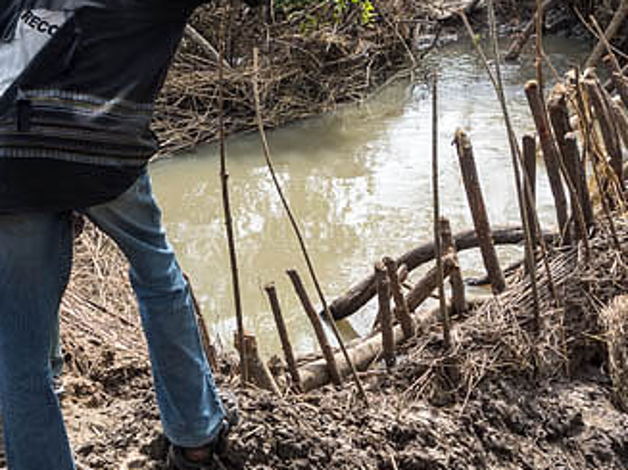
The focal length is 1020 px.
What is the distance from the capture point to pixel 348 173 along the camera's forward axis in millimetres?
7112

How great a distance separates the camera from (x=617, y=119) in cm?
478

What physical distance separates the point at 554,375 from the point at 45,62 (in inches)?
99.7

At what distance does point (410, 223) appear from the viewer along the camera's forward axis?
6.18 meters

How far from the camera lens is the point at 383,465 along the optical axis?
2883 millimetres

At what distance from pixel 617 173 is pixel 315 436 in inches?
93.7

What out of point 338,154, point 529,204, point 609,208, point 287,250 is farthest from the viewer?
point 338,154

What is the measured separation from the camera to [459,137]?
373 centimetres

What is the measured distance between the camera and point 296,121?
8113mm

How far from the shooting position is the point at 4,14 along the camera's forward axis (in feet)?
7.01

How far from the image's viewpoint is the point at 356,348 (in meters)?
3.93

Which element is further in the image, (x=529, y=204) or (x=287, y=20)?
(x=287, y=20)

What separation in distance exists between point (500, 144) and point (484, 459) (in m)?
4.40

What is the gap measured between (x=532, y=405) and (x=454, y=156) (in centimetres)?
365

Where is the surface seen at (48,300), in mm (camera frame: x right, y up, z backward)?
(-577, -144, -2180)

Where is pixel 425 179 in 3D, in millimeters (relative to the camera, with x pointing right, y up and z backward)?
(714, 366, -6849)

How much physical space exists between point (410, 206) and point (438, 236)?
2.93 metres

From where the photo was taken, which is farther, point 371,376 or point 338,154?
point 338,154

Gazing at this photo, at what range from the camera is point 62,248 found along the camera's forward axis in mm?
2202

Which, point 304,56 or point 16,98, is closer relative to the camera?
point 16,98

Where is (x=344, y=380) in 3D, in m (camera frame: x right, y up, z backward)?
(0.11, -0.54, -3.85)

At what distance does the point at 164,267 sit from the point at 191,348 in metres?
0.21

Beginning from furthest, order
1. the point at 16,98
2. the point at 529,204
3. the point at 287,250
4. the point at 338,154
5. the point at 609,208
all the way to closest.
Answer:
the point at 338,154 > the point at 287,250 > the point at 609,208 > the point at 529,204 > the point at 16,98
